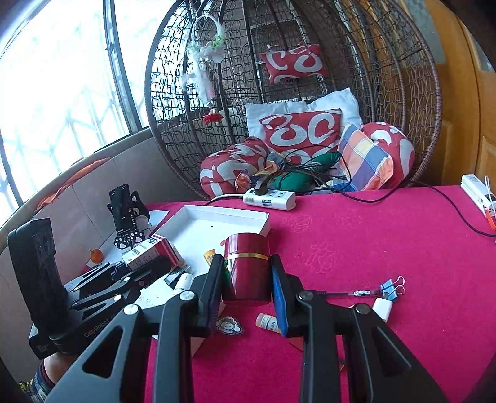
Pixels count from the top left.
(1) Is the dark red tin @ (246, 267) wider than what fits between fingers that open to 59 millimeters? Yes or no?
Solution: no
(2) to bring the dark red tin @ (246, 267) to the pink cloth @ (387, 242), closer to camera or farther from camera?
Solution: farther
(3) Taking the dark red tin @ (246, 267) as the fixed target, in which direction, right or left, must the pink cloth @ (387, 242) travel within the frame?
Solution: left
